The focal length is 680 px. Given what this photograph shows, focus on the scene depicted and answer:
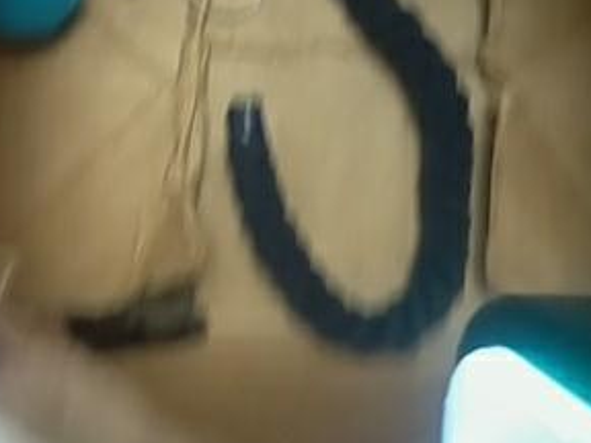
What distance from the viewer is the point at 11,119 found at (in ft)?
0.754

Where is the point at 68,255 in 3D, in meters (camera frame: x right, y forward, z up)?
(-0.080, 0.236, -0.013)

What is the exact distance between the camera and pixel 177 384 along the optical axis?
235mm

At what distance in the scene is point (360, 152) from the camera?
250 millimetres

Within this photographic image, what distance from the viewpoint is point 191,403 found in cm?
23.0

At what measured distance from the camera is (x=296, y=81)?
0.244 metres

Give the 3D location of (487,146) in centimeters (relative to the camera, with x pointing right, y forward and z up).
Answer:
(6.8, 25.1, 2.6)

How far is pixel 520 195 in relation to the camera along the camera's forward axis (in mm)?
252

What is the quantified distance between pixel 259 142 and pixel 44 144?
0.254 feet

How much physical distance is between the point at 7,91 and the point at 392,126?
0.460 ft

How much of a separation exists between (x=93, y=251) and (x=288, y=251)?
2.70 inches

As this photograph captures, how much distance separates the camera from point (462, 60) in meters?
0.250

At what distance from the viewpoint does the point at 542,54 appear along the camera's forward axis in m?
0.251

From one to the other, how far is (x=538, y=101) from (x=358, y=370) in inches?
4.50
